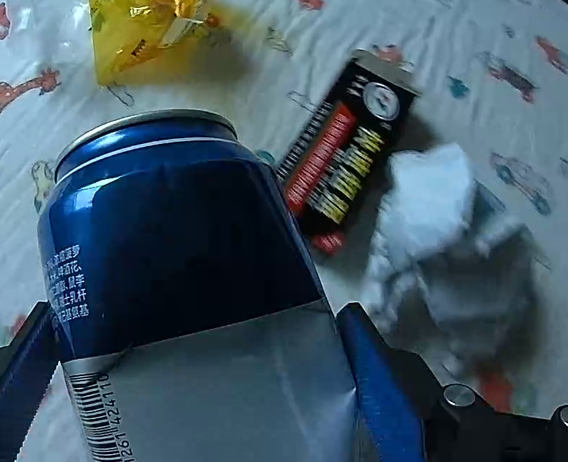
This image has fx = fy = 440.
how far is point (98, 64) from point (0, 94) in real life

Approx. 6.5 centimeters

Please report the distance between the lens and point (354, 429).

Approx. 9.7 centimeters

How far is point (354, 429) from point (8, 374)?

Approx. 7.8 centimeters

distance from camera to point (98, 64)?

Approx. 21.9 centimeters

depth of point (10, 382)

Approx. 7.3 centimeters

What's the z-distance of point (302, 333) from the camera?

Approx. 9.4 centimeters

